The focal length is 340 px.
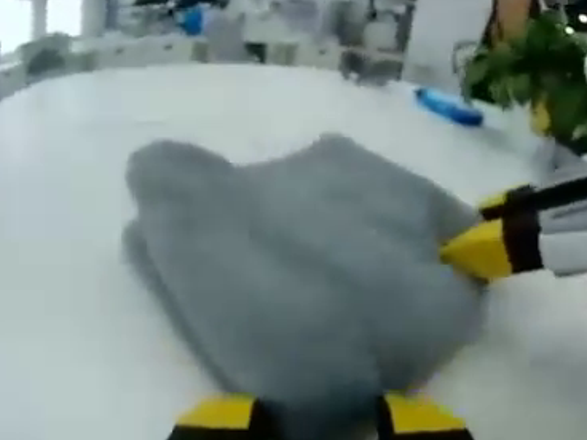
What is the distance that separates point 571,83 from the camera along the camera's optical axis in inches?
14.07

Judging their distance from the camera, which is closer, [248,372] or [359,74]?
[248,372]

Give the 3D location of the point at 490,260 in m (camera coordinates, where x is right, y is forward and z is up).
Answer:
(0.101, 0.153, -0.019)

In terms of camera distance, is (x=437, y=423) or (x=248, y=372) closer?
(x=437, y=423)

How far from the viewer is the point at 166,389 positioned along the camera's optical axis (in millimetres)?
134

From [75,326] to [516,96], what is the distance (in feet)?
2.04

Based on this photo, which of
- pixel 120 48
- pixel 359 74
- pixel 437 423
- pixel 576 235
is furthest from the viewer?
pixel 120 48

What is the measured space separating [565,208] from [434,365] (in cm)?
10.2

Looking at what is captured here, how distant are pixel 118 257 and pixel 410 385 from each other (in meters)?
0.20

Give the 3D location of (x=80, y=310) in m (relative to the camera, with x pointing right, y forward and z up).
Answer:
(-0.129, 0.169, -0.050)

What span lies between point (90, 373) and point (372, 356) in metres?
0.14

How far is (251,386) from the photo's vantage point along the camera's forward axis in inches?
4.51

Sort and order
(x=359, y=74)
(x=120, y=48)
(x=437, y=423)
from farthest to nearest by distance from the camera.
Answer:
(x=120, y=48), (x=359, y=74), (x=437, y=423)

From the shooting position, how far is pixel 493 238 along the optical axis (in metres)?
0.15

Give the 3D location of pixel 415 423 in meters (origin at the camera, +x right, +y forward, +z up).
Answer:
(0.036, 0.083, -0.060)

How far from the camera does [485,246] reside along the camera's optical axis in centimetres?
15.2

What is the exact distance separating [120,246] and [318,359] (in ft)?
0.55

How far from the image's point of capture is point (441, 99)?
2.098 feet

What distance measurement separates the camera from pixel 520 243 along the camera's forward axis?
13.7 centimetres

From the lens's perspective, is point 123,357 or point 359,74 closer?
point 123,357

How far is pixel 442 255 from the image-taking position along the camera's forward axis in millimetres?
178

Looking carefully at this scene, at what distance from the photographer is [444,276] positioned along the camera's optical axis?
0.547 ft

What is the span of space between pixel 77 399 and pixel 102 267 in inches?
3.90
